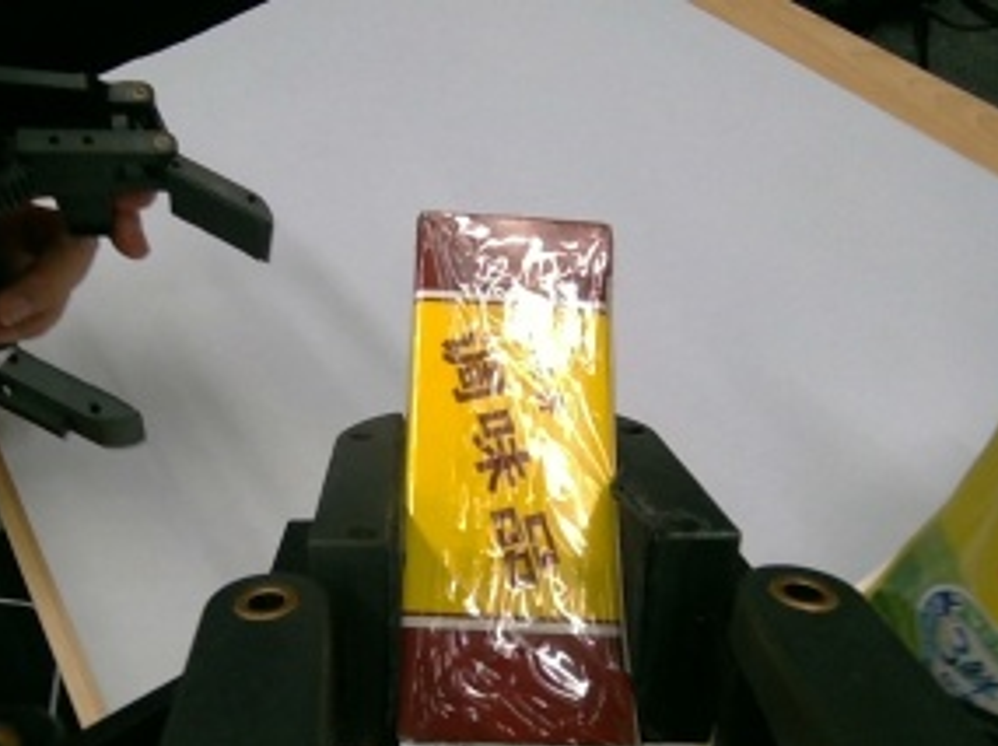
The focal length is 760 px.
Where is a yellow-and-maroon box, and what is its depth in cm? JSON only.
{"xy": [513, 586], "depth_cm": 8.6}
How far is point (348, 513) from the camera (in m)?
0.081
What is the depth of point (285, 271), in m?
0.414
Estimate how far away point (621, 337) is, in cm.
37.1
